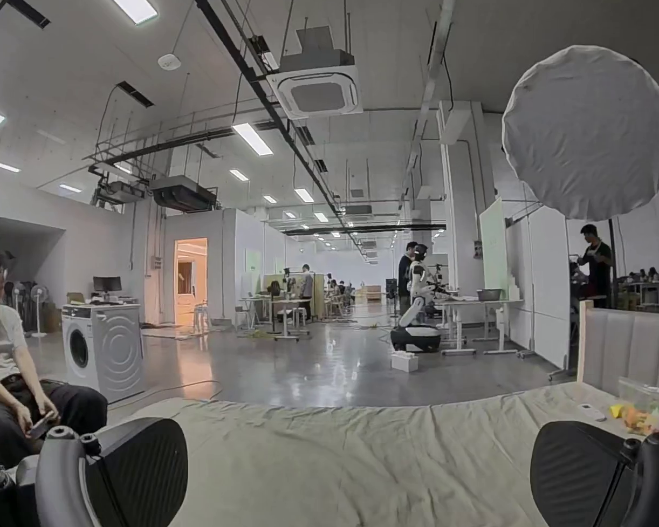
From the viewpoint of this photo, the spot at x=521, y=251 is 3.53 metres away.
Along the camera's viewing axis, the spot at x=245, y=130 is 4.42 metres out.
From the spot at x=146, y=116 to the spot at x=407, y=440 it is 8.10 metres.
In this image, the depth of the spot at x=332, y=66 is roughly 2.92 metres.
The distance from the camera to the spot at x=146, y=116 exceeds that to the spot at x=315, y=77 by 3.01 metres.
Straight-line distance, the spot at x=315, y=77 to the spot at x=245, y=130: 1.77 metres.
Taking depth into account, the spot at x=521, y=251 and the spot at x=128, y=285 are 8.05 metres apart.
